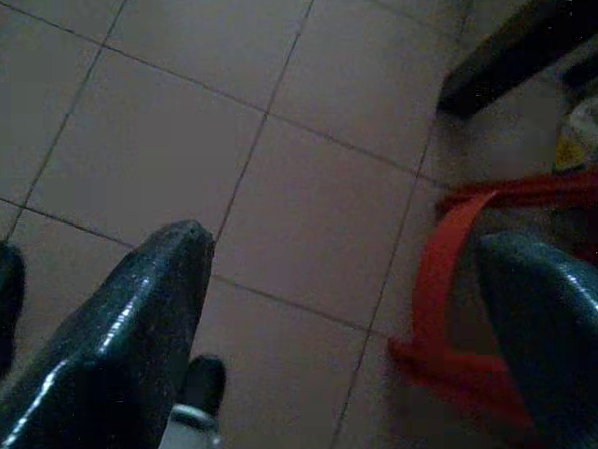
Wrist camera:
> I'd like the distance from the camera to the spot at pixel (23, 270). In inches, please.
~24.3 inches
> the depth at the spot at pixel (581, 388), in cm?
~6.7 centimeters
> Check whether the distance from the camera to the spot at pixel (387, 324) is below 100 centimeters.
yes
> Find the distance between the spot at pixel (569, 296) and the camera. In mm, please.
~66 millimeters
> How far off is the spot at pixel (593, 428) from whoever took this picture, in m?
~0.064 meters
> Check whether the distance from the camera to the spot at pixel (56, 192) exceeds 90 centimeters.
no
